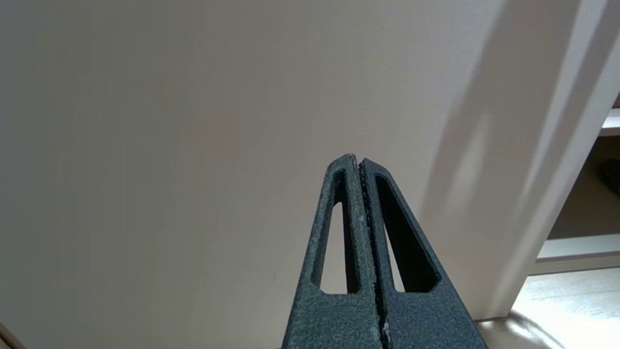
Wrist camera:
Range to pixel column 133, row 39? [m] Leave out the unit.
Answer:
0.417
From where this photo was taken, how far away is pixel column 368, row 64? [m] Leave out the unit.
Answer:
0.467
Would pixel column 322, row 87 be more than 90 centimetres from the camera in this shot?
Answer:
No
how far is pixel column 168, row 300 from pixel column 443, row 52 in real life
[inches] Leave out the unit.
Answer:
22.1
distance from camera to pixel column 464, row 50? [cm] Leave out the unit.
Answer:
47.2
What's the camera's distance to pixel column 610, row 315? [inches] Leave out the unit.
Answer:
34.7
